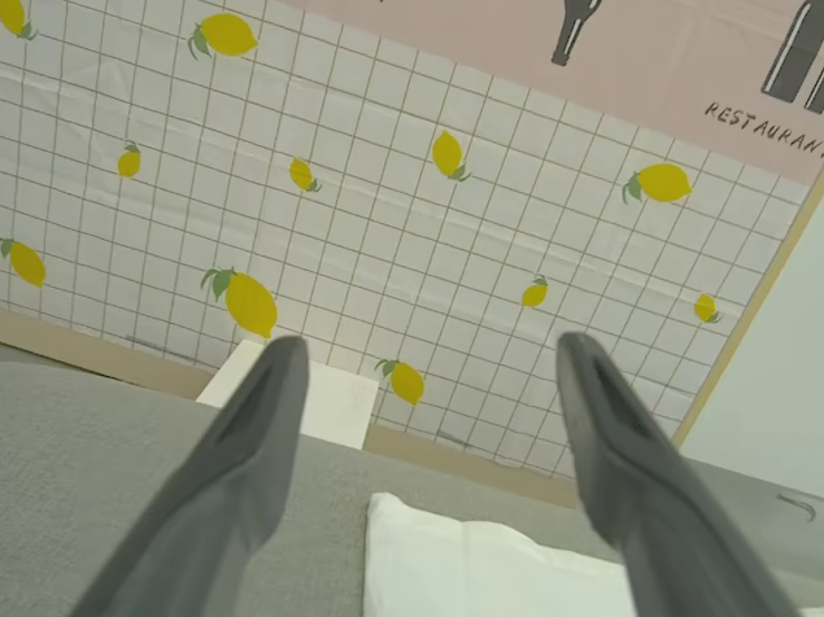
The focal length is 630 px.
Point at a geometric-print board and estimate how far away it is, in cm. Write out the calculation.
Position in the image: (181, 180)
Opposite edges: (249, 336), (348, 27)
Size in pixels = √((348 − 249)² + (336 − 27)²) = 324 px
Actual size ≈ 45.9 cm
Distance = focal length × actual size / size in pixels = 630 × 45.9 / 324 = 89.2 cm
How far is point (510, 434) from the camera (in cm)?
99.4
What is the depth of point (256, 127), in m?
0.843
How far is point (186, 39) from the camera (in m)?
0.807
